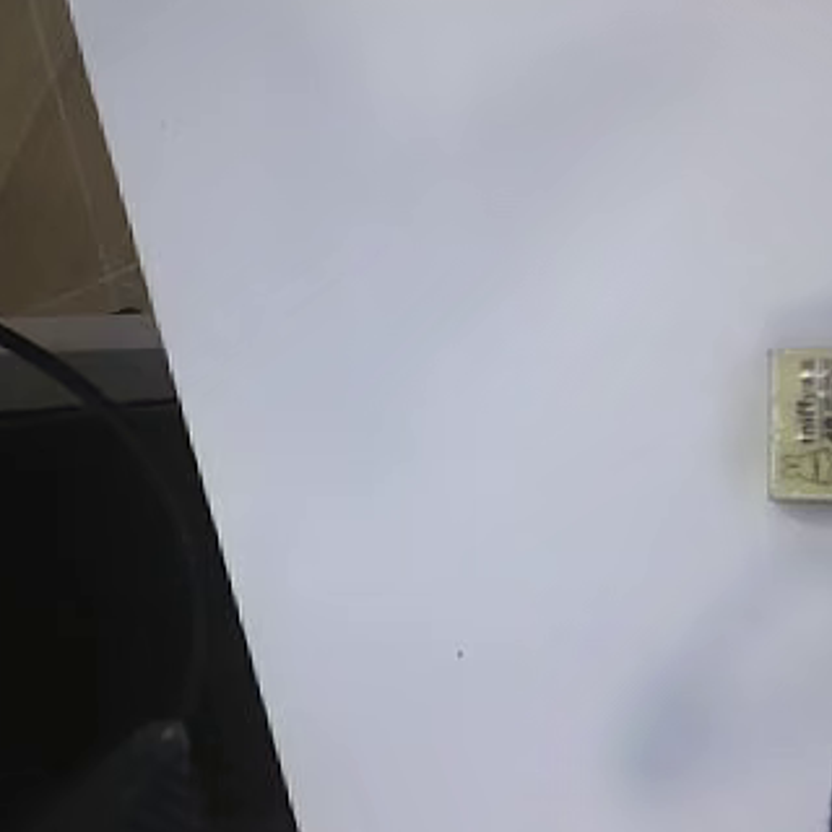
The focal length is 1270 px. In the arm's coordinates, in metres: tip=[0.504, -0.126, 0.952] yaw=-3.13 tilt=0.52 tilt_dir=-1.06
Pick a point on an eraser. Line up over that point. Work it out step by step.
Eraser: pixel (825, 425)
Where the gripper would land: (689, 618)
Offset right in the picture ≈ 0.029 m
Offset up in the picture ≈ 0.041 m
Picture right, in the arm's axes = (cos(yaw), sin(yaw)) = (cos(-3.13), sin(-3.13)) = (-1.000, -0.012)
Picture up, in the arm's axes = (-sin(yaw), cos(yaw)) = (0.012, -1.000)
Move = offset right × picture right + offset up × picture up = 0.029 × (-1.000, -0.012) + 0.041 × (0.012, -1.000) = (-0.029, -0.041) m
New position = tip + move = (0.504, -0.126) + (-0.029, -0.041) = (0.475, -0.167) m
Distance to move = √((-0.029)² + (-0.041)²) = 0.050 m
Lined up to begin with (within 0.02 m)? 0.050 ≥ 0.02, so no
